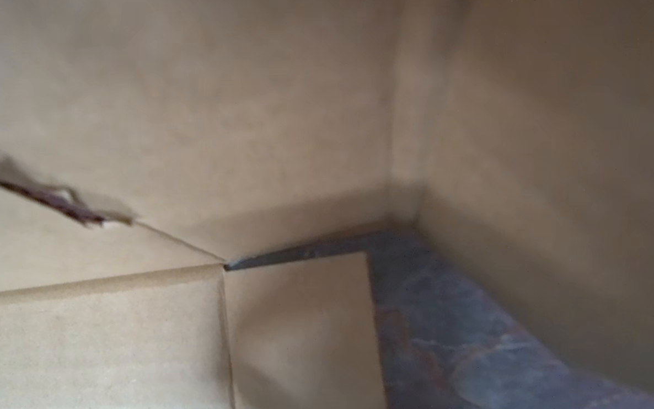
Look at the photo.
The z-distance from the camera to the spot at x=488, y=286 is 10.2 cm.
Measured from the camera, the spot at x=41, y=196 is 5.9 cm away.
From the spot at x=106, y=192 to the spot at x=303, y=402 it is 7.8 cm.
